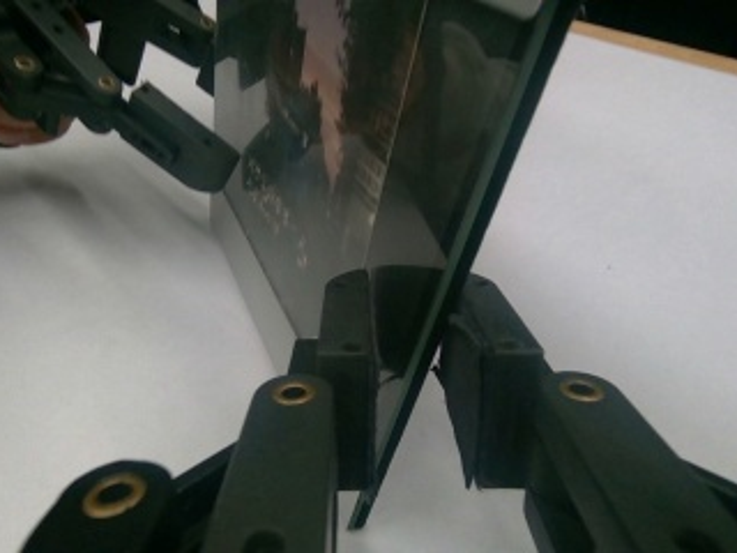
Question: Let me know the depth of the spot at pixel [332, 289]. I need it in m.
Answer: 0.094 m.

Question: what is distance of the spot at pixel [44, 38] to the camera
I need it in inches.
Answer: 6.8 in.

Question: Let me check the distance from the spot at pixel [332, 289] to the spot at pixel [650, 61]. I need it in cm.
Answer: 39.1 cm.

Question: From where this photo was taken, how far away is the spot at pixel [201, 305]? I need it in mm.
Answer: 200 mm.

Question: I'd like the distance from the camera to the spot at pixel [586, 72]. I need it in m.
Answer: 0.360 m.

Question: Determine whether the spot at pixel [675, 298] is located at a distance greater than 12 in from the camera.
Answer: No.

